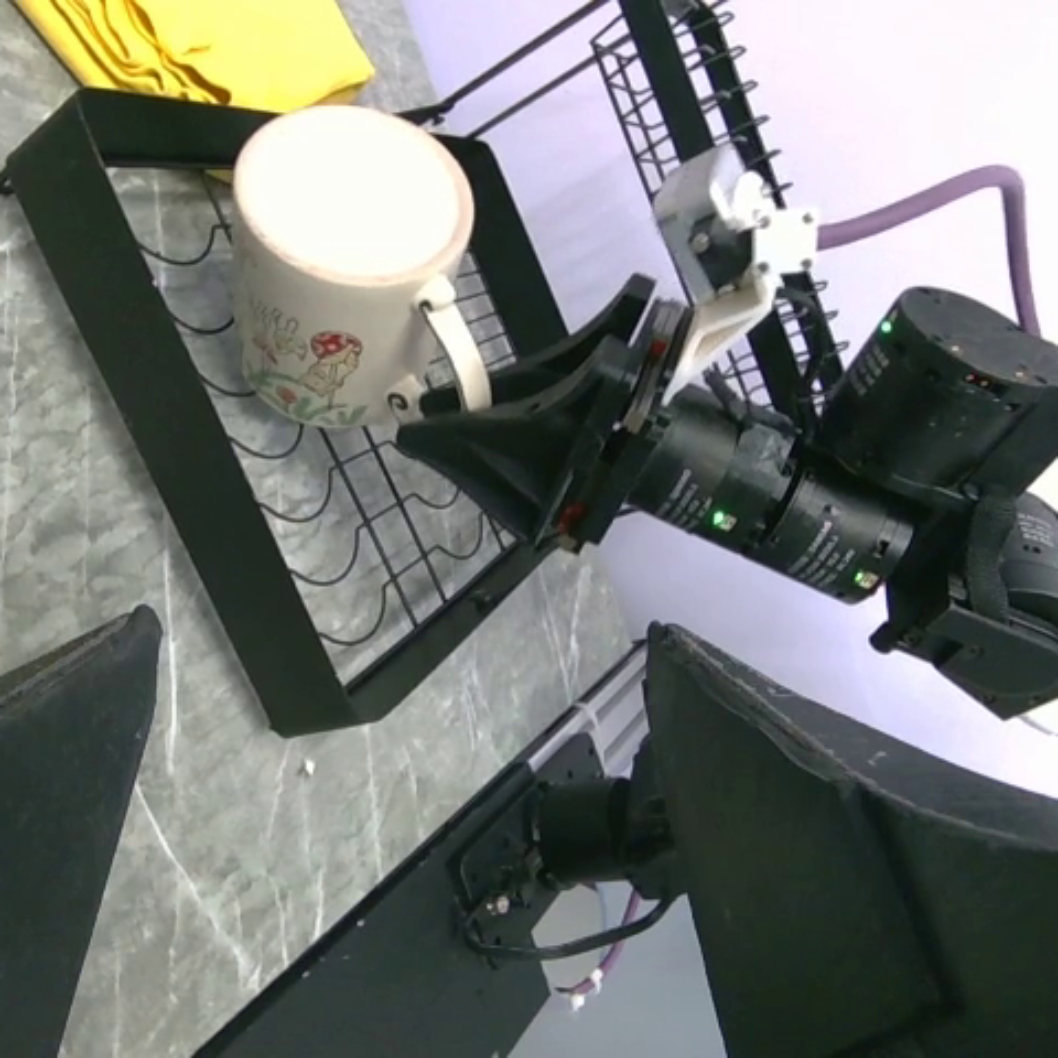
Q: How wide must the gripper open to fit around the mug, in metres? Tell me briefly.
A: 0.095 meters or so.
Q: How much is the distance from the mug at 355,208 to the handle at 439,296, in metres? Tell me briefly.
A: My estimate is 0.049 meters.
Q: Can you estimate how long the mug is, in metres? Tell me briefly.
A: Probably 0.138 meters.
